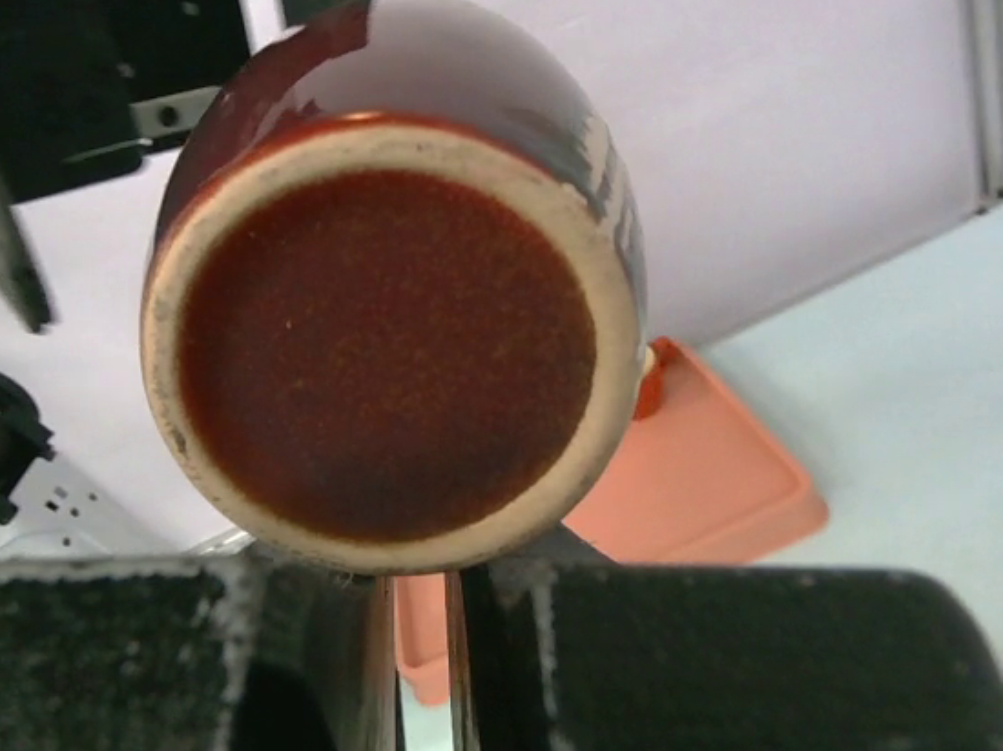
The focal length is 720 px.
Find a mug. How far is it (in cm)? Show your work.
Pixel: (392, 347)
Endpoints: (146, 283), (642, 283)
Size in the image = 642 - 146 = 496 px
Physical size ≈ 4.5 cm
Depth = focal length * physical size / size in the image = 720 * 4.5 / 496 = 6.5 cm
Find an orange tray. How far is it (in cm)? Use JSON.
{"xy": [701, 487], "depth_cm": 57.4}
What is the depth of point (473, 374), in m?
0.07
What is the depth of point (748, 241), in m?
0.73
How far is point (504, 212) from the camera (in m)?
0.06
